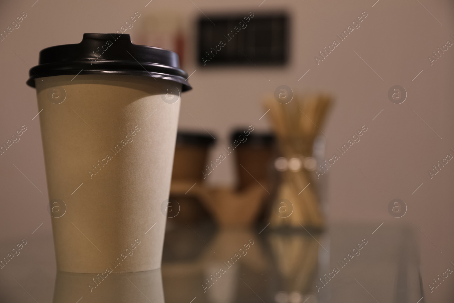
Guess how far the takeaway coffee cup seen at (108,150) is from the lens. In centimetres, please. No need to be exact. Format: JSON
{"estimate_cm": 32}

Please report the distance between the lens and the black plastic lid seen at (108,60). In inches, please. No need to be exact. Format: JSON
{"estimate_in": 12}

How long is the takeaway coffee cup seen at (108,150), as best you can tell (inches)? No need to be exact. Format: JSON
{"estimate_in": 5}

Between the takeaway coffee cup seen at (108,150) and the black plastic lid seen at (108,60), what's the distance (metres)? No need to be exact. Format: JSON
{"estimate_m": 0.05}

